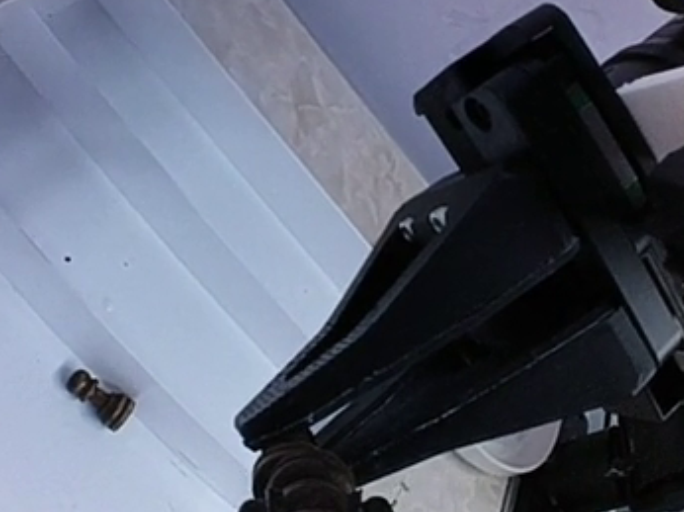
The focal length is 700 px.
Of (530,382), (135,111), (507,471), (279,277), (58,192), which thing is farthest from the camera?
(507,471)

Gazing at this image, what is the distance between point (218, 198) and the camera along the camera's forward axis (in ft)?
1.215

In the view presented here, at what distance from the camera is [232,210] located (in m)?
0.375

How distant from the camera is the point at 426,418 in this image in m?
0.136

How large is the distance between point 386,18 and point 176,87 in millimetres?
270

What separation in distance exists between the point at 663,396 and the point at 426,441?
0.064m

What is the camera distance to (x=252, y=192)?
0.391 m

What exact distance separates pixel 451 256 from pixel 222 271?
233mm

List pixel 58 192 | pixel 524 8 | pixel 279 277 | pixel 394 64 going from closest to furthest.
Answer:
pixel 58 192
pixel 279 277
pixel 524 8
pixel 394 64

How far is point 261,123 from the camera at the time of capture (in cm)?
36.6

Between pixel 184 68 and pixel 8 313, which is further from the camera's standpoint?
pixel 184 68

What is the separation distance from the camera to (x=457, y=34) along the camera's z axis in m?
0.566

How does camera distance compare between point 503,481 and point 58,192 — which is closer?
point 58,192

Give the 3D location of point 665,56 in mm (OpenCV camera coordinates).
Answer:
(84, -49, 162)

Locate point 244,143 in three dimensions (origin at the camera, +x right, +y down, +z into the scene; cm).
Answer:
(-5.3, -6.1, 37.6)

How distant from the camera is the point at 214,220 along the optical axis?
361mm

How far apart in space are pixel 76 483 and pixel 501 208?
0.667 feet

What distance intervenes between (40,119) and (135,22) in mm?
88

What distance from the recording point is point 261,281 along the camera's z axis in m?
0.371

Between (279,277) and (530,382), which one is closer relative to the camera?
(530,382)

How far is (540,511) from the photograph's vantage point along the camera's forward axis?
476 mm

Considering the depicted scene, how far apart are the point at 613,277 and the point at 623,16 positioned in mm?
457

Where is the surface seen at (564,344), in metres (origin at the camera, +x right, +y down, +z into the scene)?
(0.043, 0.018, 0.131)
